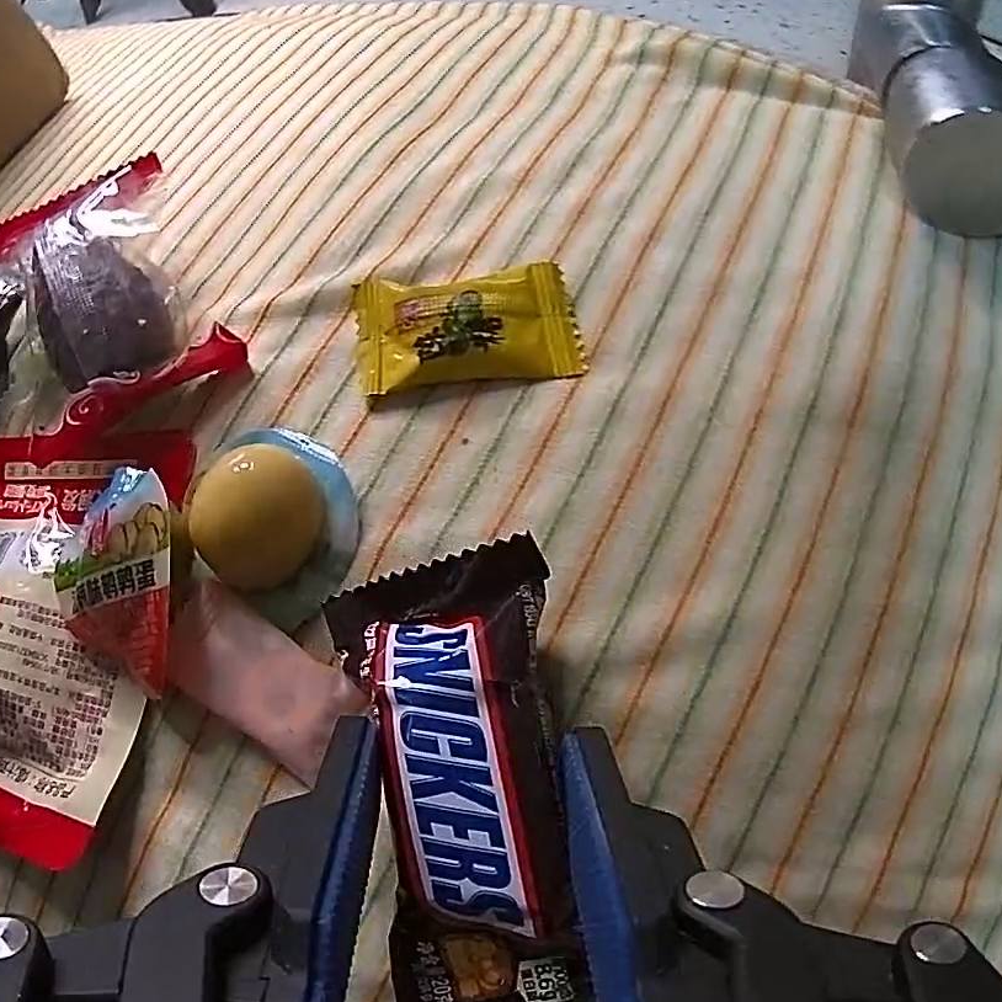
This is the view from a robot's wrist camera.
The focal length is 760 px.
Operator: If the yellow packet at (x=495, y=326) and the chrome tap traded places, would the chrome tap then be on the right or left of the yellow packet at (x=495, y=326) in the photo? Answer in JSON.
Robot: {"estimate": "left"}
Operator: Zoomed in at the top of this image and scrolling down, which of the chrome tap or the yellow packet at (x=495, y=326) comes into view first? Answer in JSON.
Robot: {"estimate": "the chrome tap"}
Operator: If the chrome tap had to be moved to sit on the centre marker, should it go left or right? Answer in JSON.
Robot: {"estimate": "left"}
